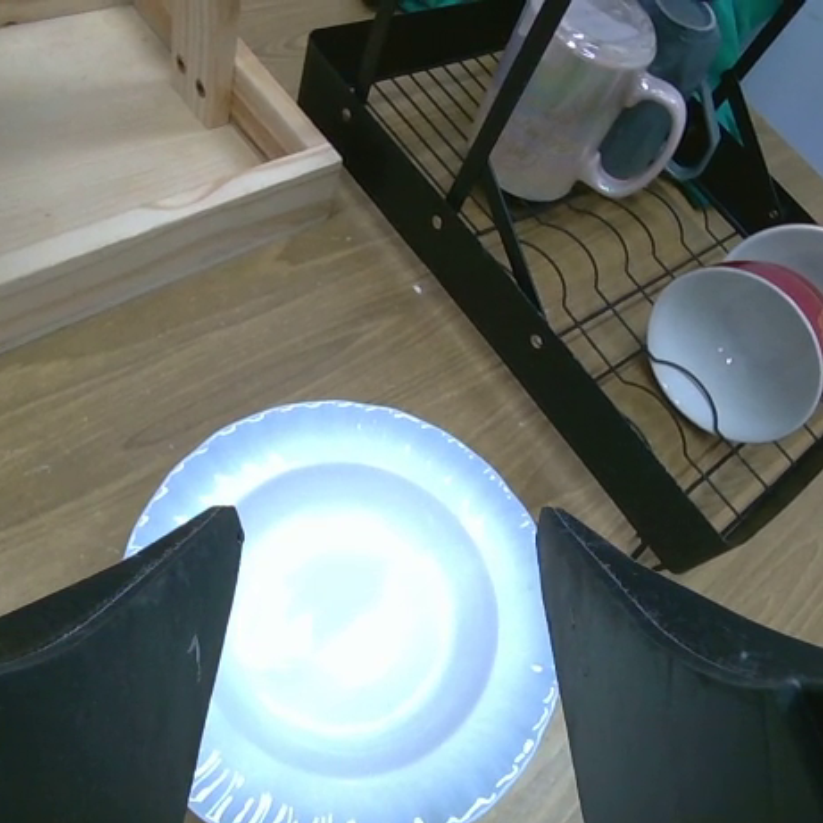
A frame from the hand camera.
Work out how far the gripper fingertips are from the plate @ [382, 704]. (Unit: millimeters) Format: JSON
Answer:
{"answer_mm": 195}
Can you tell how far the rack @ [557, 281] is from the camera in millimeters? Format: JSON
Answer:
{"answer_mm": 496}
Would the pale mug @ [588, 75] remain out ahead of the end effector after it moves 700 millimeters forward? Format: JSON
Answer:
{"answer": false}
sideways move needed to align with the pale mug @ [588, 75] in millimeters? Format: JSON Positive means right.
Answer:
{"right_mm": 109}
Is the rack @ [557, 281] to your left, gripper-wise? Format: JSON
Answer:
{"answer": false}
